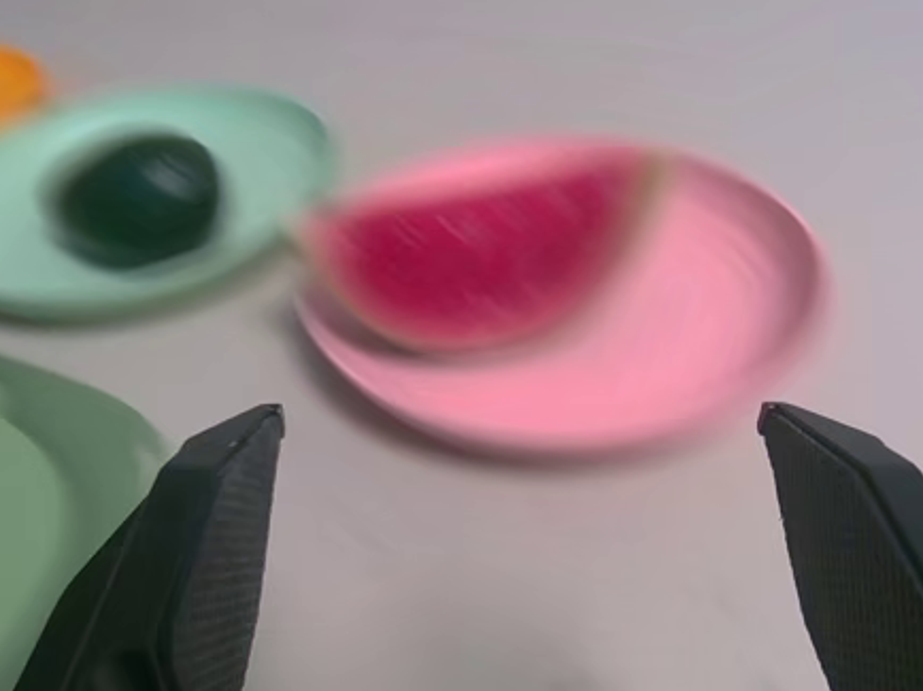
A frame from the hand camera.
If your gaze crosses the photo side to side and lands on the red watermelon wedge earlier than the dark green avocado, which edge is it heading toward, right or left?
Left.
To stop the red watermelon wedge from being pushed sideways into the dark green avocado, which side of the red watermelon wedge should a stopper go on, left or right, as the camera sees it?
Left.
